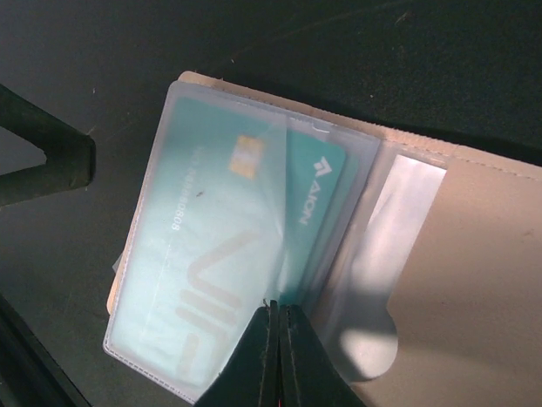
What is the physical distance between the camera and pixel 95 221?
0.532 feet

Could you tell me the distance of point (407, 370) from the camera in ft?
0.25

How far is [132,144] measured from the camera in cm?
15.1

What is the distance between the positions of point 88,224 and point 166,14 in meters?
0.10

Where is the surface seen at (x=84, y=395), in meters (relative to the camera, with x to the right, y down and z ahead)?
(-0.088, 0.091, 0.158)

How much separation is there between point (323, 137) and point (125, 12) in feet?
0.44

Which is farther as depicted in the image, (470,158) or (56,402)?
(56,402)

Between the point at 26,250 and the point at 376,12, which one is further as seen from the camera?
the point at 26,250

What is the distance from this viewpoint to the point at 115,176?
6.15 inches

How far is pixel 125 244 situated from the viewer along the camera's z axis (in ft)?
0.49

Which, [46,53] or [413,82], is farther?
[46,53]

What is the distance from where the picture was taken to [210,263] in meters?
0.10

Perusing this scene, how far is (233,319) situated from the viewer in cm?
9.9

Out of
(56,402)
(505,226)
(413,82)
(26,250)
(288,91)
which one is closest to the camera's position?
(505,226)

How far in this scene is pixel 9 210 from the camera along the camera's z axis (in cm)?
21.4

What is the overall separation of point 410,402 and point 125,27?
0.18m

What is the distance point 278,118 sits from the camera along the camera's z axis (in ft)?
0.30

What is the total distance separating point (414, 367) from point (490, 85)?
6.8 centimetres

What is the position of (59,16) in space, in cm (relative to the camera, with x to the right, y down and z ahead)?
(-12.3, -10.9, 19.6)

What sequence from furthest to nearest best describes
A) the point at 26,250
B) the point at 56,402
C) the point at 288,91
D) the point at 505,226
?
the point at 26,250, the point at 56,402, the point at 288,91, the point at 505,226

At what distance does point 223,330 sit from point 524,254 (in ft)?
0.25

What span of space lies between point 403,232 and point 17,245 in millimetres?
224

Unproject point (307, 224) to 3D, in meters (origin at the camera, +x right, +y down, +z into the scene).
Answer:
(0.009, 0.005, 0.089)
